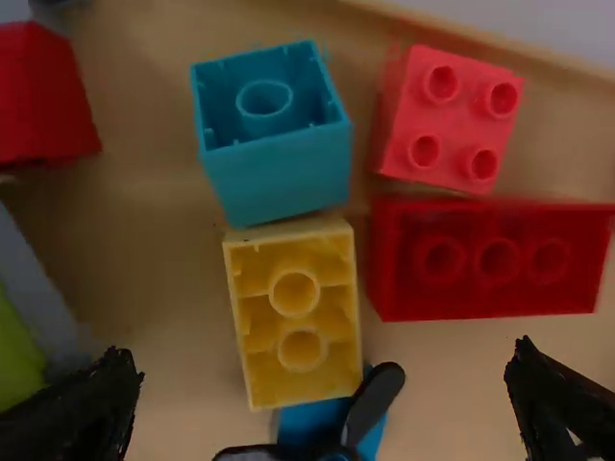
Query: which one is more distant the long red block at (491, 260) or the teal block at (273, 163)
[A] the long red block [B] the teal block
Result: A
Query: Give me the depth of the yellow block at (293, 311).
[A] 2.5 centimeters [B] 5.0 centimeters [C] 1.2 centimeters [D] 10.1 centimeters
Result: D
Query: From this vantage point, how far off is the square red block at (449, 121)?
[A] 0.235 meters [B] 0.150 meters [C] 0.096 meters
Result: C
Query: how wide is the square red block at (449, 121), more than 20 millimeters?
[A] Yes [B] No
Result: A
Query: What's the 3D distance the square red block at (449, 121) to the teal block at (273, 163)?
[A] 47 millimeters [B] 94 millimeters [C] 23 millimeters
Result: A
